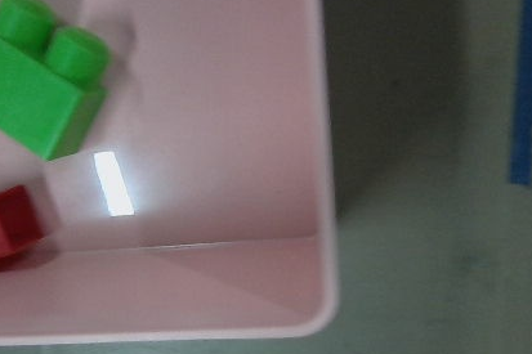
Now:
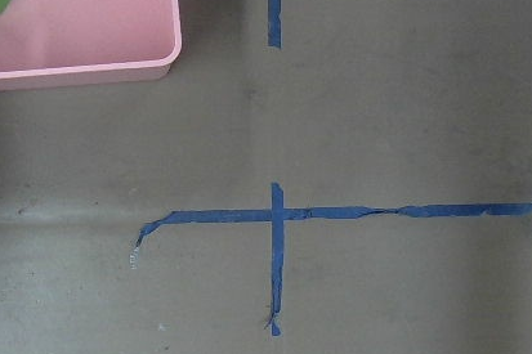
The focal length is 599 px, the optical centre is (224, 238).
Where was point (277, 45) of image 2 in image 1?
[525, 183]
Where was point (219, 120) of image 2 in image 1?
[409, 305]
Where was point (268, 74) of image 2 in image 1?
[500, 233]
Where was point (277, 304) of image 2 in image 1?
out of view
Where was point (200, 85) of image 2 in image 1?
[378, 251]
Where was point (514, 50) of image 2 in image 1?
out of view
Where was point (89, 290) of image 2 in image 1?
out of view
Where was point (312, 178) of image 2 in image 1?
out of view
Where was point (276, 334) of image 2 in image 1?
out of view
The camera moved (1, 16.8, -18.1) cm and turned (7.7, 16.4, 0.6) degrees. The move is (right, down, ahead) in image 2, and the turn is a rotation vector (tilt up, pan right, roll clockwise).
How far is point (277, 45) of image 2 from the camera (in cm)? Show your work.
In image 1: (525, 183)
Lens distortion: small
Corrected for the turn = (525, 183) rotated by (-7.7, -16.4, -0.6) degrees = (332, 264)
Shift in y = 264 - 45 = 219 px
Pixels from centre = 264 - 238 = 26 px
Depth = (focal length · move down - pixels from centre · move ahead) / shift = (599 · 16.8 - 26 · (-18.1)) / 219 = (10063.2 - (-470.6)) / 219 = 10533.8 / 219 = 48.1 cm
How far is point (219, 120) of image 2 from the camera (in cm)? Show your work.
In image 1: (409, 305)
Lens distortion: small
Corrected for the turn = (409, 305) rotated by (-7.7, -16.4, -0.6) degrees = (235, 383)
Shift in y = 383 - 120 = 263 px
Pixels from centre = 383 - 238 = 145 px
Depth = (focal length · move down - pixels from centre · move ahead) / shift = (599 · 16.8 - 145 · (-18.1)) / 263 = (10063.2 - (-2624.5)) / 263 = 12687.7 / 263 = 48.2 cm
